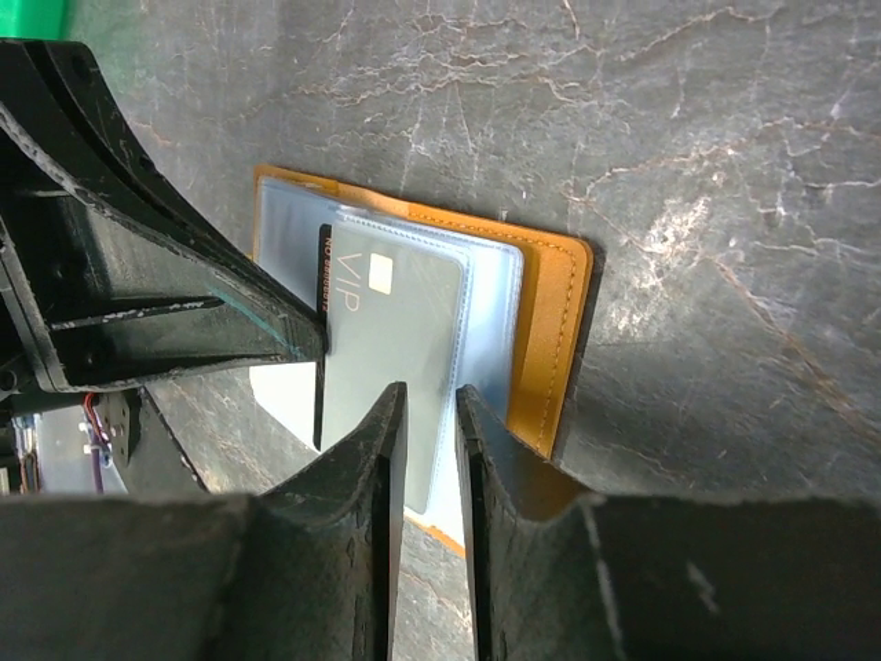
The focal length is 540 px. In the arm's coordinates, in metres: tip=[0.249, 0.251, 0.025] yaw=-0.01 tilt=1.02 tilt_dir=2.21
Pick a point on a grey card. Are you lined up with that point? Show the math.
Grey card: at (395, 302)
Where the gripper would land if it went straight down: (452, 390)
Error right in the image ≈ -0.021 m
Error up in the image ≈ 0.025 m
Image right, in the arm's axes = (cos(yaw), sin(yaw)) = (cos(-0.01), sin(-0.01)) = (1.000, -0.010)
Image up, in the arm's axes = (-sin(yaw), cos(yaw)) = (0.010, 1.000)
Move = error right * image right + error up * image up = -0.021 * (1.000, -0.010) + 0.025 * (0.010, 1.000) = (-0.021, 0.025) m
Goal = tip + move = (0.249, 0.251) + (-0.021, 0.025) = (0.228, 0.276) m
Length of the move = sqrt((-0.021)^2 + 0.025^2) = 0.033 m
Lined up (within 0.02 m)? 0.033 >= 0.02, so no
